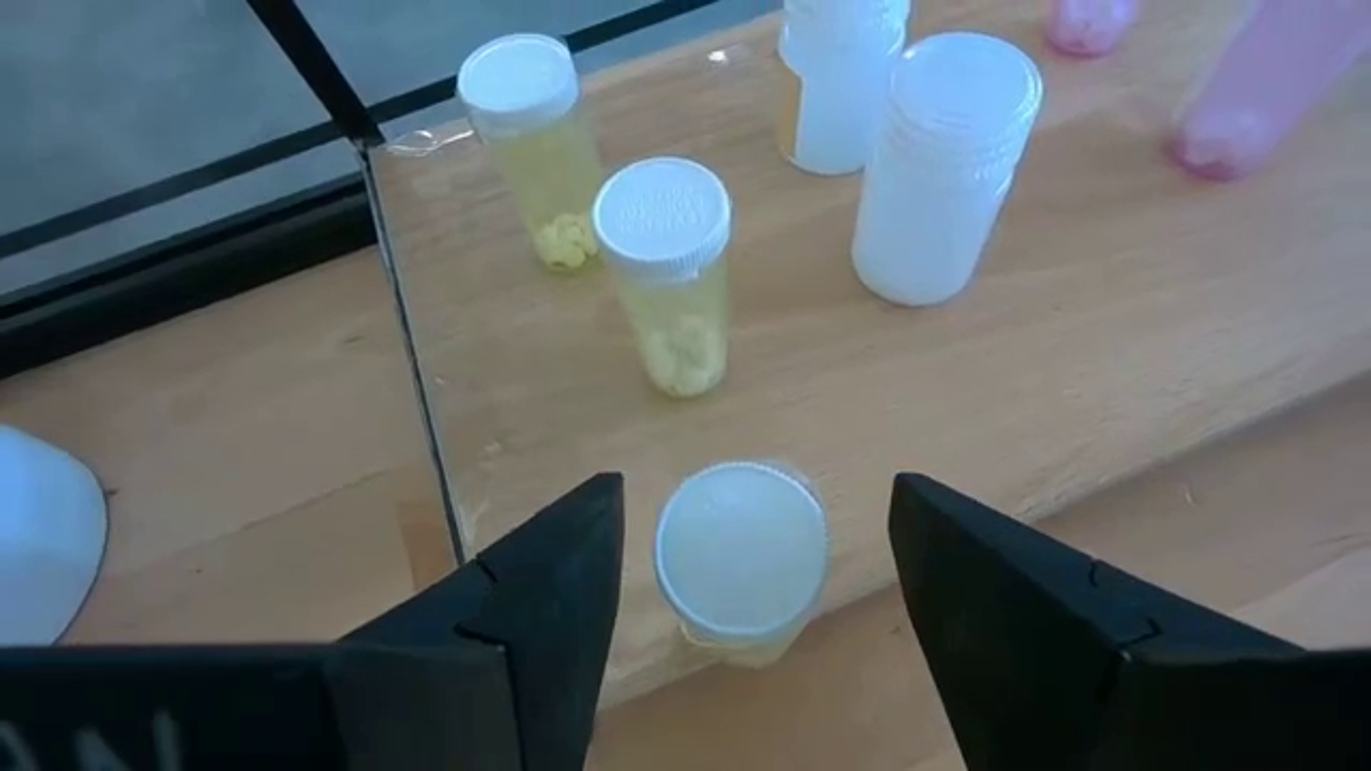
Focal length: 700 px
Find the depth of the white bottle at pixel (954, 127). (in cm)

14.2 centimeters.

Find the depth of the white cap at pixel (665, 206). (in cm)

13.5 centimeters.

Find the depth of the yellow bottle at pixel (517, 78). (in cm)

15.8 centimeters.

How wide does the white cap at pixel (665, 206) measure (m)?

0.027 meters.

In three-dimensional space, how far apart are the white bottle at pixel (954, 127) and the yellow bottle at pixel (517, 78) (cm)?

9.7 centimeters.

